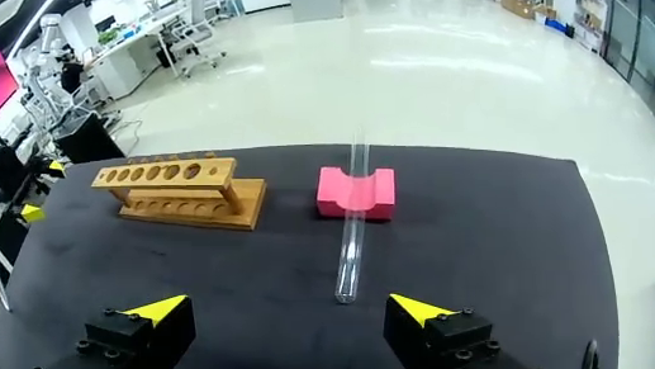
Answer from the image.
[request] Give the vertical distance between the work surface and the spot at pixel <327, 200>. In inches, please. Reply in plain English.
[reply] Its height is 1.3 inches.
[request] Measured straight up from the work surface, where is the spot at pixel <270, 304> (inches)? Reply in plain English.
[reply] It's 0.0 inches up.
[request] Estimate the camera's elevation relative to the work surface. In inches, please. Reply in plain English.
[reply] The camera is at 10.0 inches.
